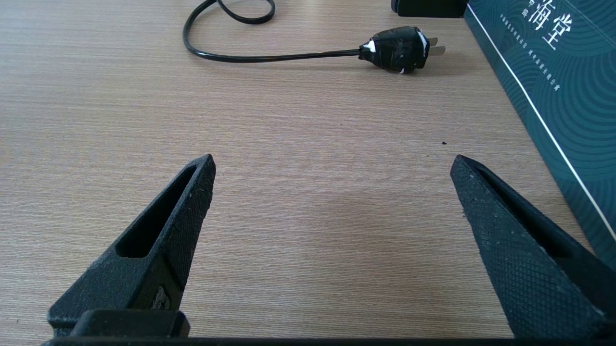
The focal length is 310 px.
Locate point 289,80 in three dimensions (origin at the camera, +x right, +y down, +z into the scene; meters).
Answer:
(-0.015, -0.067, 0.224)

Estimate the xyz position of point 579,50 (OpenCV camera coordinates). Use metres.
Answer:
(0.137, -0.063, 0.158)

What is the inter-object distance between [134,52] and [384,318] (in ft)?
0.870

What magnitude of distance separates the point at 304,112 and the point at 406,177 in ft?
0.254

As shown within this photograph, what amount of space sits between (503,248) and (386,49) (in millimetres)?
168

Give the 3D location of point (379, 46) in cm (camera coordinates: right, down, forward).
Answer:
(4.8, -8.9, 21.8)

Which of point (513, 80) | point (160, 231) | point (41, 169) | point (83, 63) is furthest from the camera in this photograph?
point (83, 63)

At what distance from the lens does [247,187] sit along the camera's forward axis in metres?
0.165

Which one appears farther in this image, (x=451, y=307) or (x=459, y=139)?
(x=459, y=139)

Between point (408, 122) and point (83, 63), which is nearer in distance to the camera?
point (408, 122)

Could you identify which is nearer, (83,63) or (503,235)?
(503,235)

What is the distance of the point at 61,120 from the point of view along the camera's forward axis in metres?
0.198

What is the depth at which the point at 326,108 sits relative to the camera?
20.5 centimetres

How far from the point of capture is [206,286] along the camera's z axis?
13.2 cm

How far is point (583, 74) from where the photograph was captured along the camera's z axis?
6.05 inches

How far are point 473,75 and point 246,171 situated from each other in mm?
180

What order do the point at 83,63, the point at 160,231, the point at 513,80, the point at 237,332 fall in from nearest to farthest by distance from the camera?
the point at 160,231 → the point at 237,332 → the point at 513,80 → the point at 83,63

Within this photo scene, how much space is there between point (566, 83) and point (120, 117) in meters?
0.262

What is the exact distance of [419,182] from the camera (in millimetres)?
166

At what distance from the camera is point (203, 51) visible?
0.791ft

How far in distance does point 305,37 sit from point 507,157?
0.182m

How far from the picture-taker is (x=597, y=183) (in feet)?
0.456

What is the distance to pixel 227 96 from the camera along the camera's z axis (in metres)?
0.214
